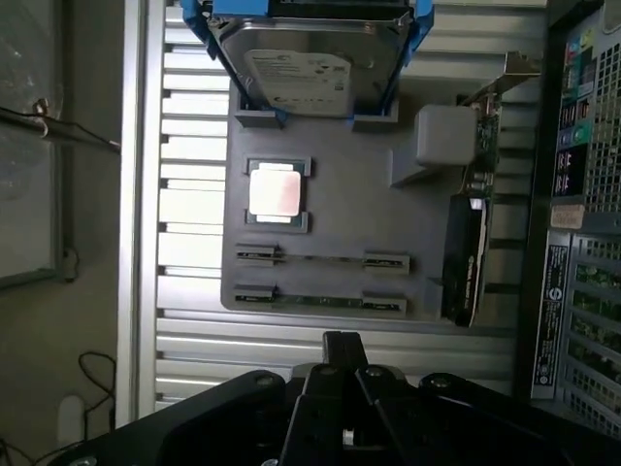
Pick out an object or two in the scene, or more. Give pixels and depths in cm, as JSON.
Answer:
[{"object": "processor chip", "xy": [275, 192], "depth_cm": 32.0}, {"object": "ram", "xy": [320, 300], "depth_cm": 33.8}, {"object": "grey parts holder", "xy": [335, 227], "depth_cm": 33.2}, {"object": "silver hard drive", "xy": [310, 63], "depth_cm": 22.0}, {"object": "green expansion card", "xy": [472, 242], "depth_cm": 25.4}]

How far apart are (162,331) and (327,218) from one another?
18.8cm

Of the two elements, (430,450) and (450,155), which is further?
(450,155)

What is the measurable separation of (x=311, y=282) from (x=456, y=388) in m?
0.24

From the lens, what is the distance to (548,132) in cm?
30.8

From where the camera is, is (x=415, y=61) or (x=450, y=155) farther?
(x=415, y=61)

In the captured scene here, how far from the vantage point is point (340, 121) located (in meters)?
0.33

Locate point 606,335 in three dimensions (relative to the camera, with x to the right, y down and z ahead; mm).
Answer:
(208, 68, 264)

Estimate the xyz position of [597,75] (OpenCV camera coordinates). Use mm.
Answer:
(202, -114, 265)

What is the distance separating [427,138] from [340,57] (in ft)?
0.23

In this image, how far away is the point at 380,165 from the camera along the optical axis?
0.33 m

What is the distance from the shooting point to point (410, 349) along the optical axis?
1.122 ft

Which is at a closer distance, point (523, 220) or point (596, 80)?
point (596, 80)

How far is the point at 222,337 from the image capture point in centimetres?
35.5

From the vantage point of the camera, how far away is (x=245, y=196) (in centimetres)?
33.5

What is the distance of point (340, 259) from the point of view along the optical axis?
330mm

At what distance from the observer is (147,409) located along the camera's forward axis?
0.36 meters

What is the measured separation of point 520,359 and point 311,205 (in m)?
0.22
